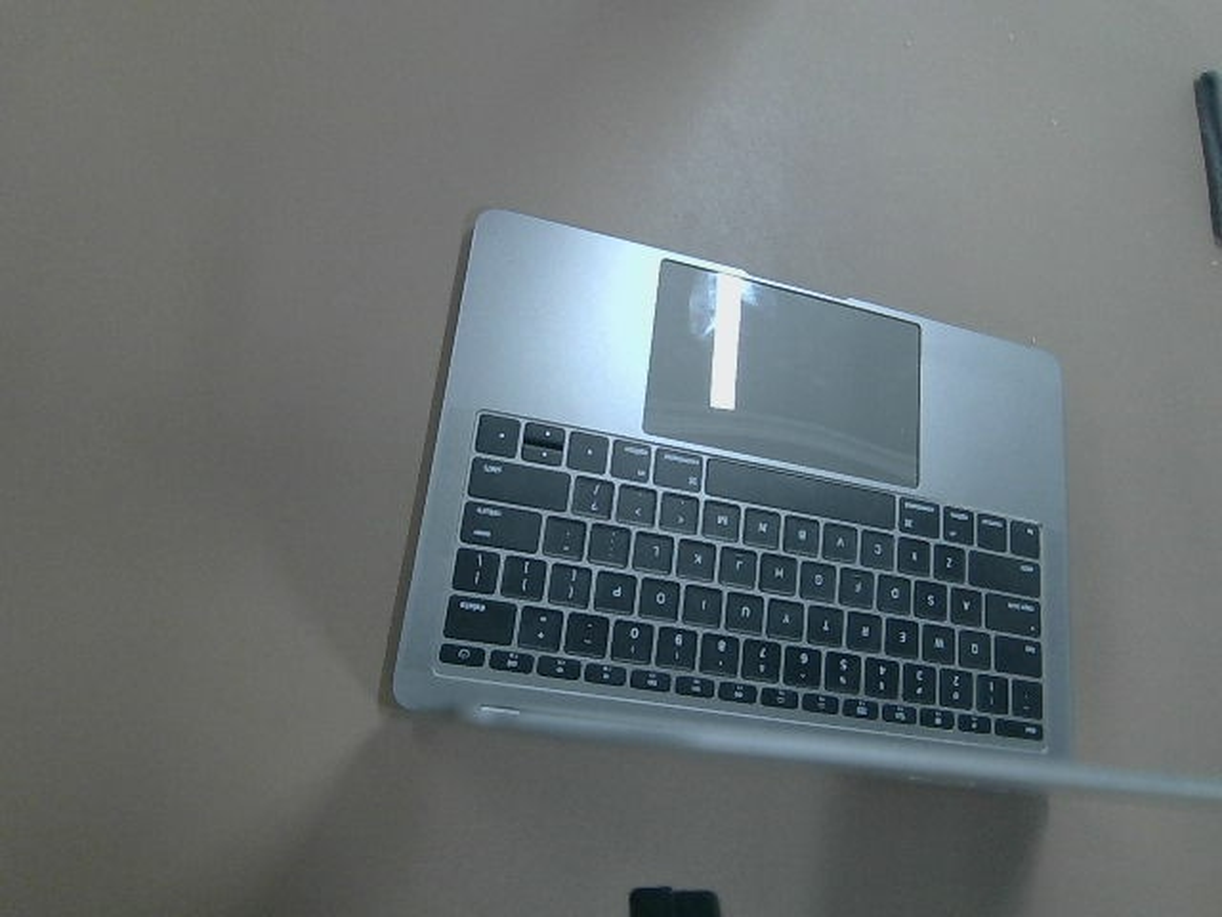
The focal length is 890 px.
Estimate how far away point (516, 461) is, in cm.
36.2
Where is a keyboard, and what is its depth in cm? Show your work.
Position in the image: (631, 568)
Edges: (738, 711), (773, 469)
Apparent span = √((773 - 738)² + (711 - 469)²) = 245 px
Actual span ≈ 10.5 cm
Depth = focal length × actual span / apparent span = 890 × 10.5 / 245 = 38.1 cm
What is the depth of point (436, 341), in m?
0.373
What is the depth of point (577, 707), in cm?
34.5
